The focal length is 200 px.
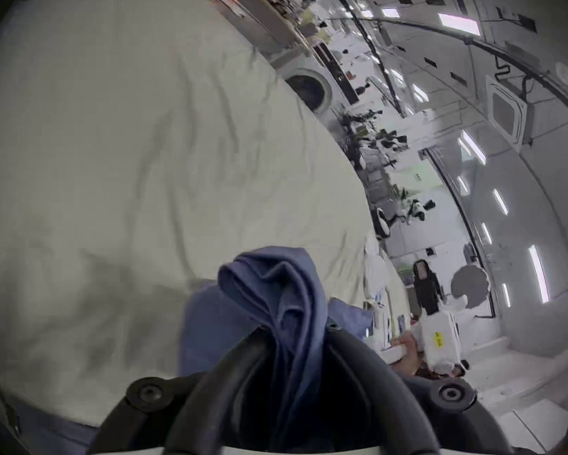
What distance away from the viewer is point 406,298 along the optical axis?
270.8cm

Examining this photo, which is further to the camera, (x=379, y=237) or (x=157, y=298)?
(x=379, y=237)

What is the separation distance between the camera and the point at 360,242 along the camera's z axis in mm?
831

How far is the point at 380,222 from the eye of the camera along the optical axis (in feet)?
12.897

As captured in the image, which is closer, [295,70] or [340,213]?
[340,213]

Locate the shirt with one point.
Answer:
[288, 305]

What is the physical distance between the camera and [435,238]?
12.742ft

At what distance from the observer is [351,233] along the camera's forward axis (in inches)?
29.84

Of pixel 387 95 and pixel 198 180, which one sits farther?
pixel 387 95

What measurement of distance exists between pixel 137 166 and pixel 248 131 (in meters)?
0.269

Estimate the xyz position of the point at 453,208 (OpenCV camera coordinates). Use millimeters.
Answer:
(6799, -746, 6059)

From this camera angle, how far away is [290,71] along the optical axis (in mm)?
1147

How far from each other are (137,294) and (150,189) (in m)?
0.123

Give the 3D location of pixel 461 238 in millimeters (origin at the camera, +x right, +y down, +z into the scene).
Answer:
(7042, 438, 5815)

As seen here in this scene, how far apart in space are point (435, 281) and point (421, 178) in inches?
219.53

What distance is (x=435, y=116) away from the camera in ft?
15.432

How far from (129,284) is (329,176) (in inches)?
29.04

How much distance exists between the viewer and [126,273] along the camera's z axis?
163 millimetres
